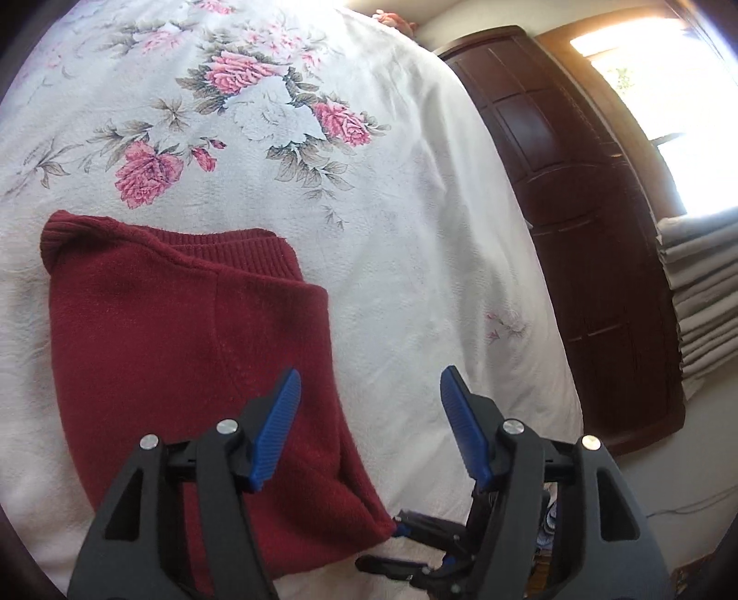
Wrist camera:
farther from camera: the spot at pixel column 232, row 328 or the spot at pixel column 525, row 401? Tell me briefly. The spot at pixel column 525, row 401 is further.
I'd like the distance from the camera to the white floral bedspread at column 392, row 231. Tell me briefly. It's 15.9 inches away.
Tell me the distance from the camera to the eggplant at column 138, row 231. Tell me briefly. There isn't an eggplant in this view.
